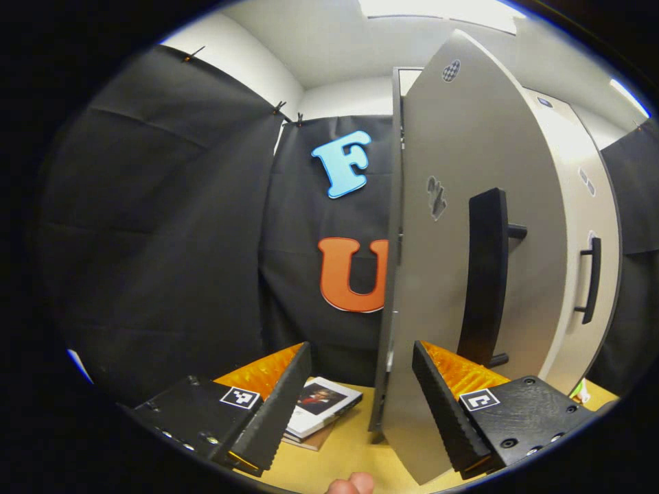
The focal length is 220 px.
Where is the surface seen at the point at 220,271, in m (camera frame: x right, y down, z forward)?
(-0.368, 0.087, 0.662)

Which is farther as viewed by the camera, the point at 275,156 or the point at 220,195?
the point at 275,156

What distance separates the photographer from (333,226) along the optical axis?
77.9cm

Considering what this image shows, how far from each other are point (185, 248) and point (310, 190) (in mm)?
517

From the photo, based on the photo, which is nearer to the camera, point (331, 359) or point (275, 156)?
point (331, 359)

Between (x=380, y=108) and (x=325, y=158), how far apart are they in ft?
1.789

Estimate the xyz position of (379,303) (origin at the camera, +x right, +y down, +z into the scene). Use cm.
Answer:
(15.8, 21.1, 68.0)

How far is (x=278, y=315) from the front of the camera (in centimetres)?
79.5

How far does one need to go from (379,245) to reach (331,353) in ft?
1.551

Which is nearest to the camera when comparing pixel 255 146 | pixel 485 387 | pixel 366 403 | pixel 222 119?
pixel 485 387

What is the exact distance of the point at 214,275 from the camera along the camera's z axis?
2.116 feet

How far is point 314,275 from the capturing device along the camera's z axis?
2.475 ft

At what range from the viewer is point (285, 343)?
0.780m

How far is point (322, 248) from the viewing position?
0.760 metres

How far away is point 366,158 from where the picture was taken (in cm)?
79.5

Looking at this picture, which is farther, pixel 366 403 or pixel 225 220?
pixel 225 220

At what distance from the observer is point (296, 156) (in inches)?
34.38

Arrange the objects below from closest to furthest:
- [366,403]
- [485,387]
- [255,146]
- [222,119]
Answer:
1. [485,387]
2. [366,403]
3. [222,119]
4. [255,146]

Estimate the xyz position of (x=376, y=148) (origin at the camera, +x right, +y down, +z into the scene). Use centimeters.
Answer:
(17.3, -45.4, 79.1)

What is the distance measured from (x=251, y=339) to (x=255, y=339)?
16 mm

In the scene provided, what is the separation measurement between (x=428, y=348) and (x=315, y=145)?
0.964 m

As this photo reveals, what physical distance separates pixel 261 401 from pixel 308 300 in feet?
2.270

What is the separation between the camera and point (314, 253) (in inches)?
30.35
